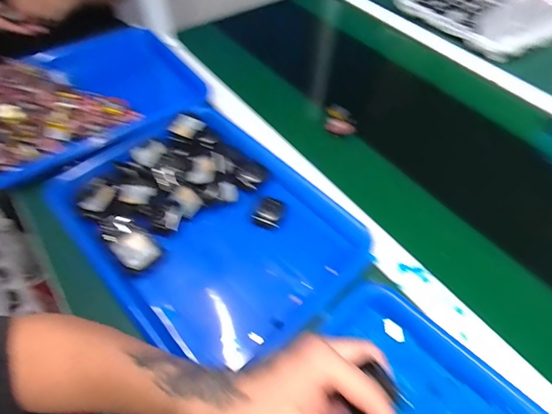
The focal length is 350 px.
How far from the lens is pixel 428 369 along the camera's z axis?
13.35 inches

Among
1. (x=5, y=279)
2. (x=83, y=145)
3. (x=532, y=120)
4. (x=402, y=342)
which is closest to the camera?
(x=402, y=342)

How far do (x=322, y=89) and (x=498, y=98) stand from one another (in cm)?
45.3

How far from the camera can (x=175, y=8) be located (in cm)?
106.6

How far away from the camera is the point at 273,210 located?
0.438 metres

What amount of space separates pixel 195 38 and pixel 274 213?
478 millimetres

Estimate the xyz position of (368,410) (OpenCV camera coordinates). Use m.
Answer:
(0.060, 0.131, 0.227)

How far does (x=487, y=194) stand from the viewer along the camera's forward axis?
35.20 inches

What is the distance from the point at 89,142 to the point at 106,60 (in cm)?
24.7

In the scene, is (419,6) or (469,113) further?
(469,113)

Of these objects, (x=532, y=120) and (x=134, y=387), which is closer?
(x=134, y=387)

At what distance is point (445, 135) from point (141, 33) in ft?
2.372

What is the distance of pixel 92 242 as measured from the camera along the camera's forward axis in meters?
0.406

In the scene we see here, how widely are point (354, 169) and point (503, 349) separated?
642mm

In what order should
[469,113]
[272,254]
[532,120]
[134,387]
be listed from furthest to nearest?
[469,113]
[532,120]
[272,254]
[134,387]

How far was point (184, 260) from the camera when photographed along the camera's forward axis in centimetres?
40.1

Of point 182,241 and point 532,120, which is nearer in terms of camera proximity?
point 182,241

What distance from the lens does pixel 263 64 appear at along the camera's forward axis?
2.884 ft

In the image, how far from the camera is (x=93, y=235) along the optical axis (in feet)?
1.346

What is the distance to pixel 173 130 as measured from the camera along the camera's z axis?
493mm

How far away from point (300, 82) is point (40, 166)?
26.87 inches

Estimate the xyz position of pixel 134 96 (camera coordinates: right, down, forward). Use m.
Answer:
(-0.293, -0.230, 0.731)

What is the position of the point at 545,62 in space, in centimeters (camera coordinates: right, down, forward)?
(47.8, -25.6, 62.4)
